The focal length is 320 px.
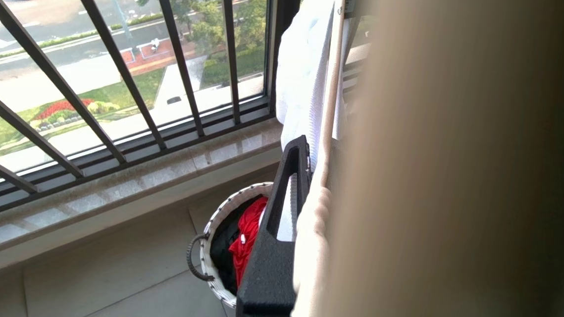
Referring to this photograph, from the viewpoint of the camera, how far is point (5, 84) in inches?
27.17

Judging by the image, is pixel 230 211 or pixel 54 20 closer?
pixel 54 20

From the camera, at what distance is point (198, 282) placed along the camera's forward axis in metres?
1.171

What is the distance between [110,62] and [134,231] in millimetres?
707

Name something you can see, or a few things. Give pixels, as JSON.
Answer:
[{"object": "basket", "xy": [215, 223]}]

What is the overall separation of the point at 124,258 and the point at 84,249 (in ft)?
0.489

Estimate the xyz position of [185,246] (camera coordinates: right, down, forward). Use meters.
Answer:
(-0.365, 0.334, 1.219)

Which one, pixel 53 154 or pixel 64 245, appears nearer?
pixel 53 154

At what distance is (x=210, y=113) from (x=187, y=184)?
275 millimetres

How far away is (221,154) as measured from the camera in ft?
3.793

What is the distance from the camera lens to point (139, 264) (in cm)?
117.0

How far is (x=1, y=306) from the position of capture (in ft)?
3.454

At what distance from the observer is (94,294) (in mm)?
1106

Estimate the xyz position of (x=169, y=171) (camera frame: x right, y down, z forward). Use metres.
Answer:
(-0.389, 0.045, 1.114)

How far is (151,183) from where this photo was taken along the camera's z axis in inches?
42.88

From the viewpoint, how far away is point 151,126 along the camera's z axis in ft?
3.167

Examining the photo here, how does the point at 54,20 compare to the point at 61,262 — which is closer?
the point at 54,20

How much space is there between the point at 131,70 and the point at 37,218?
596 millimetres
